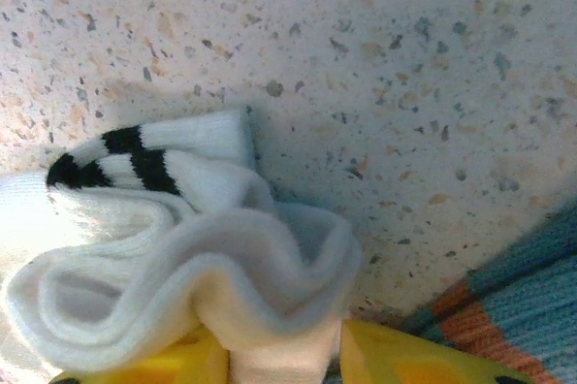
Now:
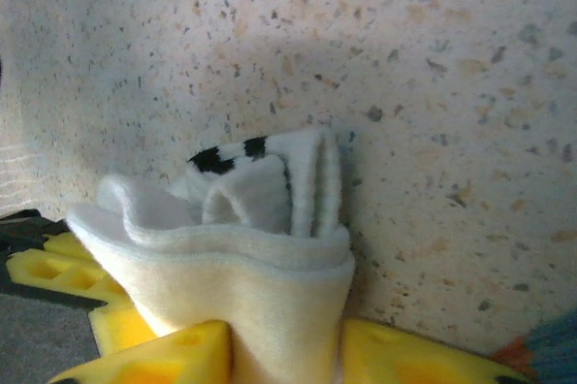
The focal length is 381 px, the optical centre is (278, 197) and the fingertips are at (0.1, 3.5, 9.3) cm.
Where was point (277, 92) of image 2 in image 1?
[153, 56]
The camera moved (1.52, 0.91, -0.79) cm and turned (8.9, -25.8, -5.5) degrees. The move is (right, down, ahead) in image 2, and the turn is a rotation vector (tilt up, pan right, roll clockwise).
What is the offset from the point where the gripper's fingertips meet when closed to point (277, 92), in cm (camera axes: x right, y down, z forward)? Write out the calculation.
In image 1: (153, 56)
Lens distortion: small
Corrected for the turn = (153, 56) rotated by (-8.9, 25.8, 5.5) degrees = (341, 122)
Parallax in x = 341 − 277 = 64 px
Pixels from centre = 341 − 278 = 63 px
Depth = (focal length × move right − pixels from centre × move ahead) / parallax = (381 × 1.52 − 63 × (-0.79)) / 64 = (579.12 − (-49.77)) / 64 = 628.89 / 64 = 9.8 cm
Right of the camera = (x − centre x) × depth / focal length = (277 − 278) × 9.8 / 381 = 0.0 cm
Down from the camera = (y − centre y) × depth / focal length = (92 − 197) × 9.8 / 381 = -2.7 cm
Offset = (right, down, depth) − fingertips = (0.0, -2.7, 9.8) − (0.1, 3.5, 9.3) = (-0.1, -6.2, 0.5) cm
Between the fingers? no
